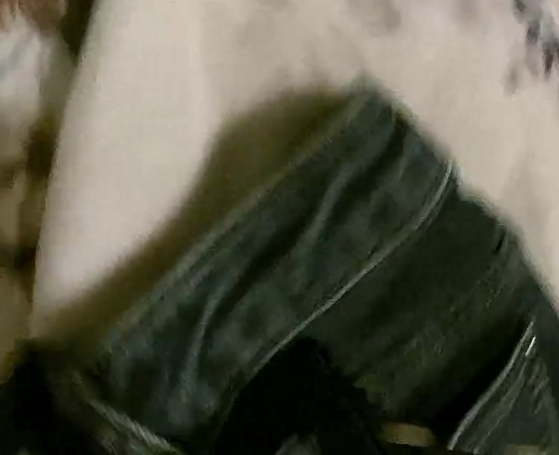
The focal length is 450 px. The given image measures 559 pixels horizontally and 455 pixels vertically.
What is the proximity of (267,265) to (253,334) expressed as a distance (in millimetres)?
15

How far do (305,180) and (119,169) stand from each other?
0.04 metres

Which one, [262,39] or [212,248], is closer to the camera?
[212,248]

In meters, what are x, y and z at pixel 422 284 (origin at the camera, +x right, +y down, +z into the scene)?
(0.037, 0.014, 0.109)

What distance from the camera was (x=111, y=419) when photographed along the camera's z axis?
0.261 feet

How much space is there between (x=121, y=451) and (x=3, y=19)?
4.82 inches

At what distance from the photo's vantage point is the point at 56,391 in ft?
0.26

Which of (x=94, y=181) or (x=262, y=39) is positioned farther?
(x=262, y=39)

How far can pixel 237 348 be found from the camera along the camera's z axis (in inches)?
3.52

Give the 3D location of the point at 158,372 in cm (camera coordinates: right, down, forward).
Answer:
(-2.4, 3.0, 8.5)

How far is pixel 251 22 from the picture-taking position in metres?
0.11

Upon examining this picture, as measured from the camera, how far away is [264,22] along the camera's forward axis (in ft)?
0.37

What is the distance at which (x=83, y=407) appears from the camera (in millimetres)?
79

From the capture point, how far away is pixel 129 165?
9.3 cm

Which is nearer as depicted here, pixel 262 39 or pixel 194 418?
pixel 194 418

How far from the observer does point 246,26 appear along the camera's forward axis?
0.366ft

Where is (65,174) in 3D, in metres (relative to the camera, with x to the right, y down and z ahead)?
(-0.047, -0.012, 0.089)

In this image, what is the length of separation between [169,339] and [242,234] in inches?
1.05

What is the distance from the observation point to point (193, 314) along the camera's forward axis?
0.09m

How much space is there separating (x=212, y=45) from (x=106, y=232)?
55mm

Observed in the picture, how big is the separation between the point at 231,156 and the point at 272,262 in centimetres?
2.9
